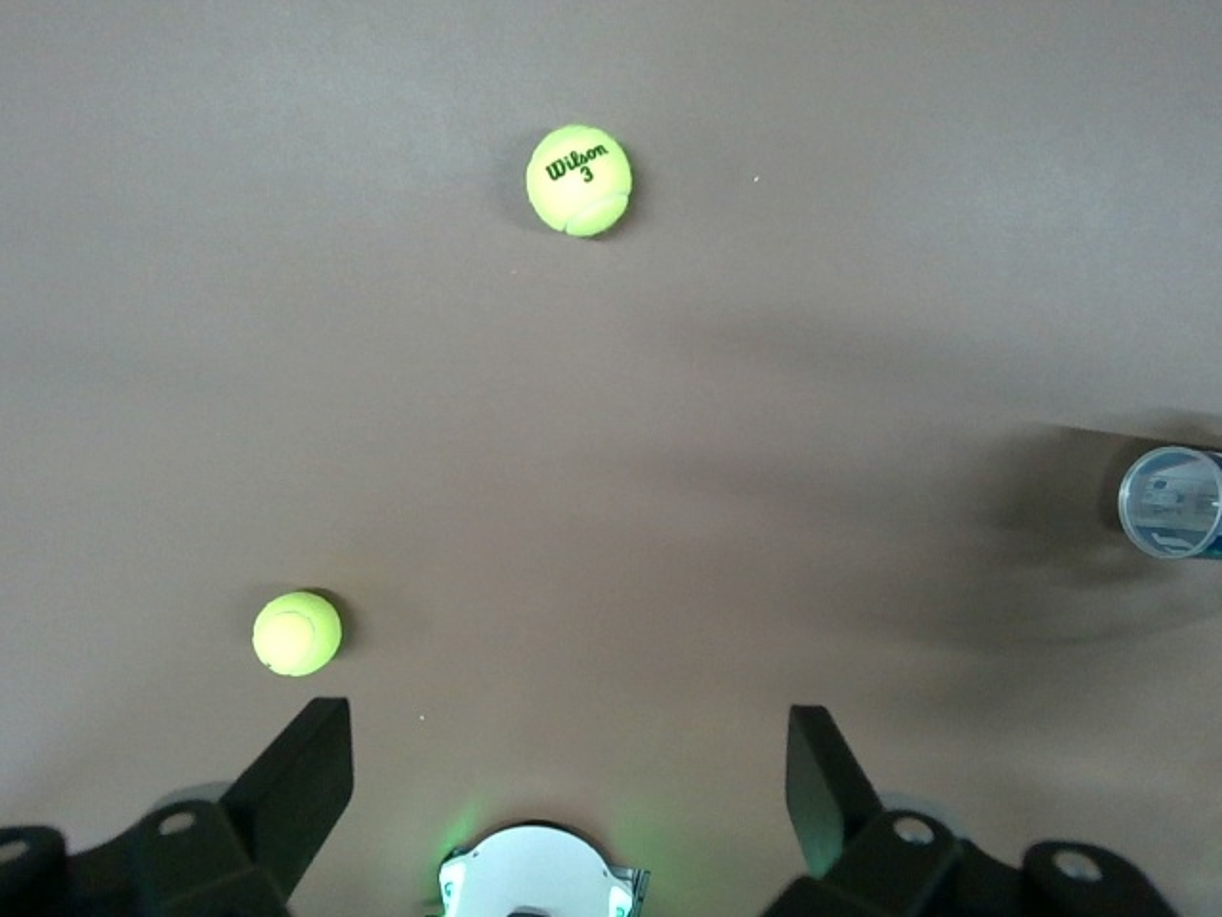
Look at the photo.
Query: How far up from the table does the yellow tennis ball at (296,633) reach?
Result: 58 millimetres.
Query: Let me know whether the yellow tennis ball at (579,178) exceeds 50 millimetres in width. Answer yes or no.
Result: Yes.
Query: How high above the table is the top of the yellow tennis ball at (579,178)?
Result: 62 millimetres.
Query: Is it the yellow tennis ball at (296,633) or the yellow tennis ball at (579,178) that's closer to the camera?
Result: The yellow tennis ball at (579,178).
